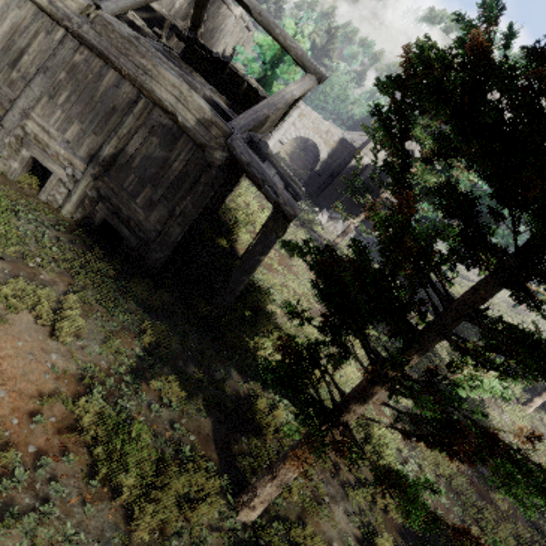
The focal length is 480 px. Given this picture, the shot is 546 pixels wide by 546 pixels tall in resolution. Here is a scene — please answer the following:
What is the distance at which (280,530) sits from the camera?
830cm

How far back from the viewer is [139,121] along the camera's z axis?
1085 cm

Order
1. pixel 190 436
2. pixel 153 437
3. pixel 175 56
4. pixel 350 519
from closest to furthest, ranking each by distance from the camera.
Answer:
pixel 153 437
pixel 190 436
pixel 350 519
pixel 175 56

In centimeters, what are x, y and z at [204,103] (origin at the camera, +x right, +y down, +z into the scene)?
(-163, -401, 1069)

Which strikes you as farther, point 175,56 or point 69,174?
point 175,56

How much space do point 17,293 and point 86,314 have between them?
1347mm

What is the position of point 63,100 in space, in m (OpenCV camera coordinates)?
(-5.14, -4.23, 10.81)

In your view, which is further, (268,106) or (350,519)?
(268,106)

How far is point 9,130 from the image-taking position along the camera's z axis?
10.9m

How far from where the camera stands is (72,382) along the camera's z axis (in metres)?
7.58

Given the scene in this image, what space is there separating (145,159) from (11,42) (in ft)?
14.6

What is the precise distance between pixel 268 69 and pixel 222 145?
62.0 ft

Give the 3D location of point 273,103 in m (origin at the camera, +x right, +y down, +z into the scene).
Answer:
(-0.02, -4.63, 12.51)

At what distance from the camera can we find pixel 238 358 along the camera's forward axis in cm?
1131

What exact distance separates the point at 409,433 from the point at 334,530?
2.56m

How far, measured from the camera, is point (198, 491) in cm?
786

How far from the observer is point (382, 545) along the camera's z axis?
9.61 metres

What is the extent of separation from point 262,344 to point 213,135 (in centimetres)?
518

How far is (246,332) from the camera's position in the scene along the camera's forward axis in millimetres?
11614

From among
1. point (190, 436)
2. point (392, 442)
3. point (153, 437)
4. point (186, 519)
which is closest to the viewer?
point (186, 519)

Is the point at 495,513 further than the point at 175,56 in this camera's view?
No

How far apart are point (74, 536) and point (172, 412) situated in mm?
2814

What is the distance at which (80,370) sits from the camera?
7.82m
